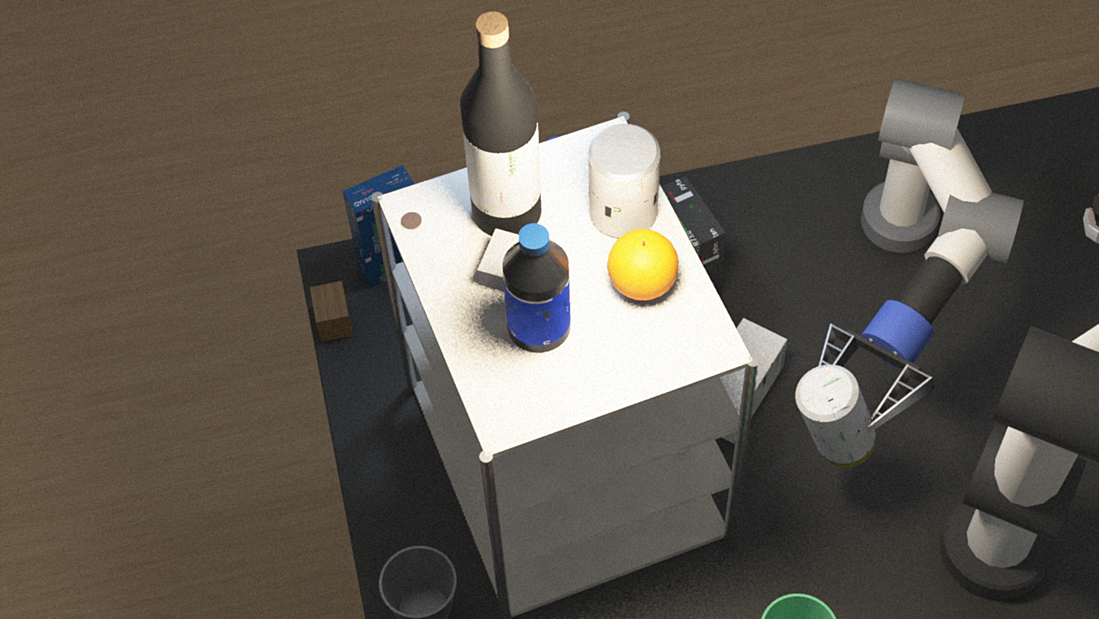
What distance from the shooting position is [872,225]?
7.746 ft

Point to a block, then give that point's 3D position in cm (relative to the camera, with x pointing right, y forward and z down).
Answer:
(330, 311), at (-28.3, 229.3, 0.3)

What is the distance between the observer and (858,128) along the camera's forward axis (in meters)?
3.681

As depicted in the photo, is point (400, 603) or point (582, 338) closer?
point (582, 338)

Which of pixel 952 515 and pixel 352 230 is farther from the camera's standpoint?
pixel 352 230

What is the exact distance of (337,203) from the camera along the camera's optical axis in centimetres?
361.5

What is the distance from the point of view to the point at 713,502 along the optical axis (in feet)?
7.139

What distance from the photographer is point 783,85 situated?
147.56 inches

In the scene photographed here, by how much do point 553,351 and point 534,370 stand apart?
0.095 feet

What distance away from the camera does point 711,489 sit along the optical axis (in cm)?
203.4

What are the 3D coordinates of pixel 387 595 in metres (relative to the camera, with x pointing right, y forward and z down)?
(-0.189, 2.068, 0.333)

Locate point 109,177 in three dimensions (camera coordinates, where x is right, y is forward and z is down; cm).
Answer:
(-91.1, 366.5, -27.2)

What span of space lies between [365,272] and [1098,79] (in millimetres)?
2015

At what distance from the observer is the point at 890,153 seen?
2225 millimetres

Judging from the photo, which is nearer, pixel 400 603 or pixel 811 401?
pixel 811 401

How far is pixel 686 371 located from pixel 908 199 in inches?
24.97

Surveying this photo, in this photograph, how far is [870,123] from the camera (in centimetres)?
368.7

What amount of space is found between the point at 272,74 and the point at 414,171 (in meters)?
0.412
